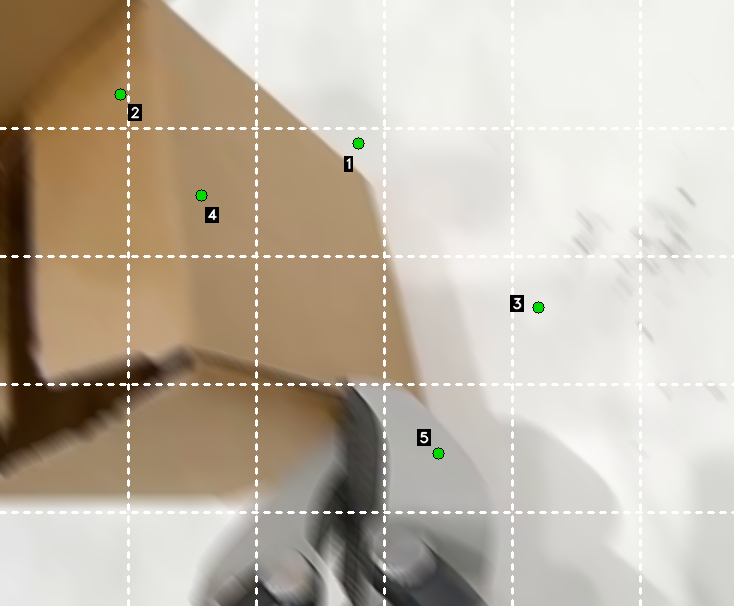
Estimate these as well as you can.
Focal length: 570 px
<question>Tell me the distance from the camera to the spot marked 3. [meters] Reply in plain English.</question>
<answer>It's 0.144m away.</answer>
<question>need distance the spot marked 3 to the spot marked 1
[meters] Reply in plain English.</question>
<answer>0.086m or so.</answer>
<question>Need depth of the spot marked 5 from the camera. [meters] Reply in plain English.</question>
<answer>The depth is 0.095m.</answer>
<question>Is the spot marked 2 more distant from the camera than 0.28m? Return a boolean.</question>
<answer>false</answer>
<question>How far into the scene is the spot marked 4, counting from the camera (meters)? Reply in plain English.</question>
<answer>About 0.110m.</answer>
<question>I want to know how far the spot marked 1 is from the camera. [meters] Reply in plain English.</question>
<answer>Looks like 0.194m.</answer>
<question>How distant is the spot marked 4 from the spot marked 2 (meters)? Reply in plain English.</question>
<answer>That's roughly 0.030m.</answer>
